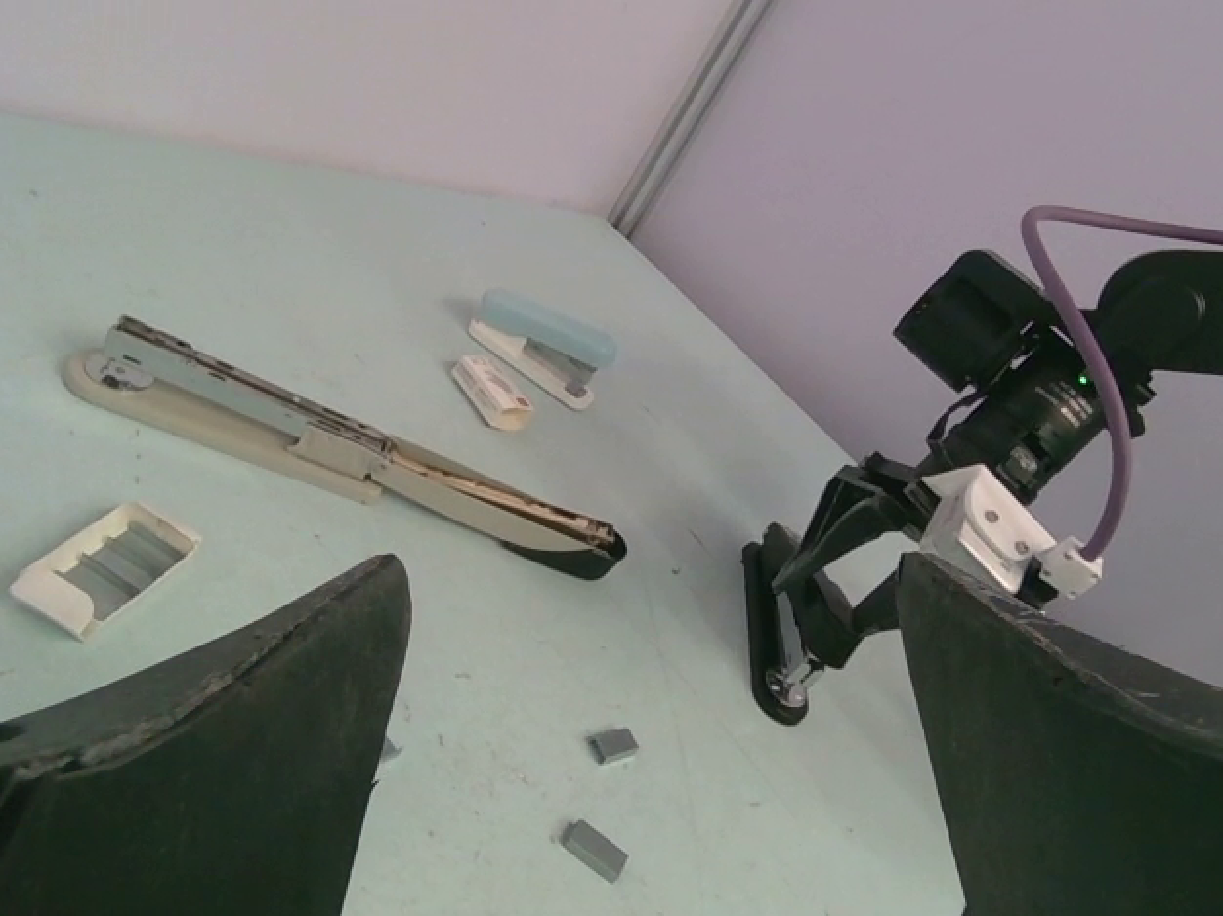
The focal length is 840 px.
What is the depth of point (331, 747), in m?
0.113
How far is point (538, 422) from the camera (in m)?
0.585
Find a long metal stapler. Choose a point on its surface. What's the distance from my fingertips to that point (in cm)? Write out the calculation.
Where the fingertips would meet: pixel (651, 572), depth ≈ 14.9 cm
Long metal stapler: pixel (147, 375), depth ≈ 39.9 cm
Ahead = object depth - fingertip depth = 39.9 - 14.9 = 25.0 cm
Right of the fingertips ≈ -24.4 cm
Down from the fingertips ≈ -6.4 cm
Distance = √(ahead² + right² + down²) = √(25.0² + (-24.4)² + (-6.4)²) = 35.5 cm
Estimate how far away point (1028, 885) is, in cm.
9.8
